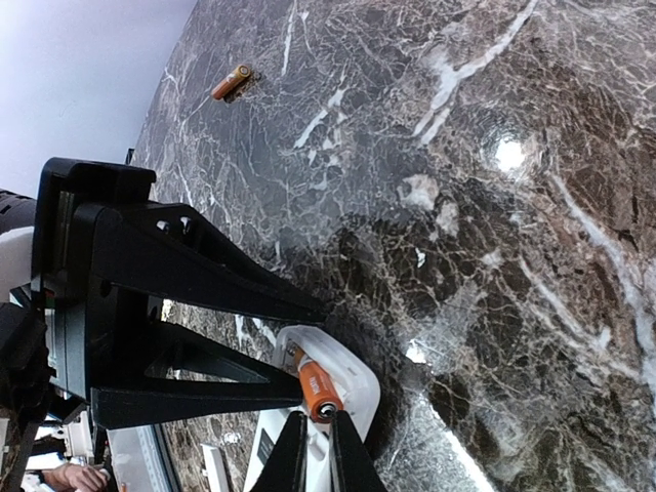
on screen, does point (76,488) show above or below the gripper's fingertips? below
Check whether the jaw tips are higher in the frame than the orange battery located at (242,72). no
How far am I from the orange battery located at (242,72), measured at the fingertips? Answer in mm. around 220 mm
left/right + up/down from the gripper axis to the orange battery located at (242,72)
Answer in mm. left: 54 mm / up: 102 mm
